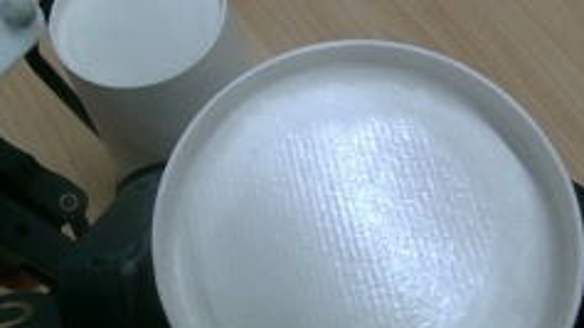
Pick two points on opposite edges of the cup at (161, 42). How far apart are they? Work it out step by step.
True size ≈ 5.3 cm
Edge pixels: (73, 87), (228, 10)
Size in pixels = √((228 - 73)² + (87 - 10)²) = 173 px
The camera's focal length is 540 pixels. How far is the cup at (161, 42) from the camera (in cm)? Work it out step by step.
Depth = focal length · true size / size in pixels = 540 · 5.3 / 173 = 16.5 cm
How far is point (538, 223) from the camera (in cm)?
7.6
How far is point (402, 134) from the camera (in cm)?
8.0
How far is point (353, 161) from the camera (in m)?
0.08
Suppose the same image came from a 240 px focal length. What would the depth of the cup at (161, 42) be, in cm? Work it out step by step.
Depth = focal length · true size / size in pixels = 240 · 5.3 / 173 = 7.4 cm
